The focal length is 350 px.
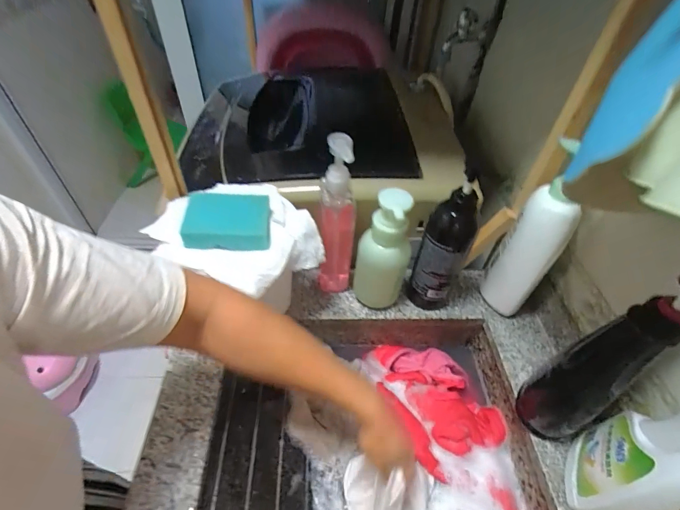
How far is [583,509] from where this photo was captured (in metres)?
0.365

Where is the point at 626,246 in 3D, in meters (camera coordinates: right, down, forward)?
(0.353, -0.010, 0.427)

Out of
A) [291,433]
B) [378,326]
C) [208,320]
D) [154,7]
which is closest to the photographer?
[208,320]

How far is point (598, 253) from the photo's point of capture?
45.2cm

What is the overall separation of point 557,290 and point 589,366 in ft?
0.519

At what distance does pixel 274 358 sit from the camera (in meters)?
0.333

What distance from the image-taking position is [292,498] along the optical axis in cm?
44.7

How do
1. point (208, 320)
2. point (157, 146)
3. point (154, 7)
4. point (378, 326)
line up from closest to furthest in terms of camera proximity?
point (208, 320) → point (157, 146) → point (378, 326) → point (154, 7)

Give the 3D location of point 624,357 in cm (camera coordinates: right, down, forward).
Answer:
(27.9, 10.0, 34.0)

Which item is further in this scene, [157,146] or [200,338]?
[157,146]

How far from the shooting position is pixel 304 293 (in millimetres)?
557

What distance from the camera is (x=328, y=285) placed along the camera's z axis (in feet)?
1.862

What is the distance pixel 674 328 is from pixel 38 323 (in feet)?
1.584

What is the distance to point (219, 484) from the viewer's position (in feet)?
1.363

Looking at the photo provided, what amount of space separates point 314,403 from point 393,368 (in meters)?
0.149

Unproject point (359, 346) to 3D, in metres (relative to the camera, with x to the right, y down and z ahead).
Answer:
(0.034, 0.161, 0.608)

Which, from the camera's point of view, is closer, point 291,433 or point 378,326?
point 291,433

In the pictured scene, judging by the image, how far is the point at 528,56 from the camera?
2.417 ft

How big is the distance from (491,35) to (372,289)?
57.3 cm

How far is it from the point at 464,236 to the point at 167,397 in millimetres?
433

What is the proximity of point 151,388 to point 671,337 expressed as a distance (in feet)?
4.151

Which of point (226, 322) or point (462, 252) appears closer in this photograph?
point (226, 322)

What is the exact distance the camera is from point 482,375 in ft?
1.910
